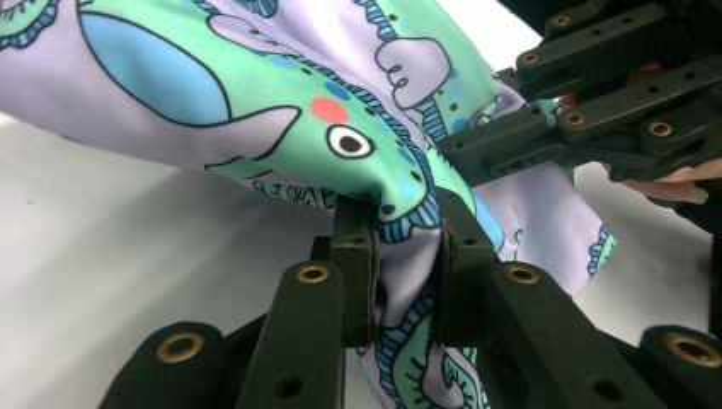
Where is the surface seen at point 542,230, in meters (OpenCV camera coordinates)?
(0.072, 0.010, 0.146)

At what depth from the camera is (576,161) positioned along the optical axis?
0.134 metres

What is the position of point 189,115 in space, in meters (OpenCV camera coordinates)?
(-0.032, -0.017, 0.068)

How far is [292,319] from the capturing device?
5.6 cm

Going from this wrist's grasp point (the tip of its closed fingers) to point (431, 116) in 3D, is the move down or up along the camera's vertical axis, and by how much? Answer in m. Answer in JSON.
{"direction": "up", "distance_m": 0.039}

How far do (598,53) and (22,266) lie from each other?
0.716ft

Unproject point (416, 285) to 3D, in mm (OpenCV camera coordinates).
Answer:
(11, 17, 77)

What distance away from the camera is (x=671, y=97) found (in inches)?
4.29

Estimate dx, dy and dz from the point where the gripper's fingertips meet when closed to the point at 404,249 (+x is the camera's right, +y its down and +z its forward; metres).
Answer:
(0.000, 0.002, -0.035)

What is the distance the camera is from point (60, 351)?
4.72 inches

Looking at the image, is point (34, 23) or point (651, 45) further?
point (651, 45)

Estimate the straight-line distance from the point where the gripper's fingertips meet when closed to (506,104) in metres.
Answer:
0.063

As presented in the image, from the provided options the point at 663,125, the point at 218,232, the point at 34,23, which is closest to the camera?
the point at 34,23

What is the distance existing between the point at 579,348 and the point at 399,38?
0.098 m

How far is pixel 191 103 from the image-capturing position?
68 millimetres

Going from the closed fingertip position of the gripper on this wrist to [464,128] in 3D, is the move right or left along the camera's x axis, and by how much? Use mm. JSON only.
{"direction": "right", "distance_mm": 27}

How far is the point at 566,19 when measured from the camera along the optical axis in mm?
143

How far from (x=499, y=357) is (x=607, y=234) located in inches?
4.39

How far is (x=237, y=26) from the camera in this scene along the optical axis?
8.1 cm

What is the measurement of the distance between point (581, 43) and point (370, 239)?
118 mm

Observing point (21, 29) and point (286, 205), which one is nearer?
point (21, 29)

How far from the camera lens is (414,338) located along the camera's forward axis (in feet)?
0.261

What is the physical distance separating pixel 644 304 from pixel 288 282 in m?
0.259

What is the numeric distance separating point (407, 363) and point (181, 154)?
0.064 m

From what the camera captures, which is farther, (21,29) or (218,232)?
(218,232)

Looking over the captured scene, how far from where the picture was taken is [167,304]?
13.7cm

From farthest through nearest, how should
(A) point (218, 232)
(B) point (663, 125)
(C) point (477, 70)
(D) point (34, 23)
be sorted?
1. (A) point (218, 232)
2. (C) point (477, 70)
3. (B) point (663, 125)
4. (D) point (34, 23)
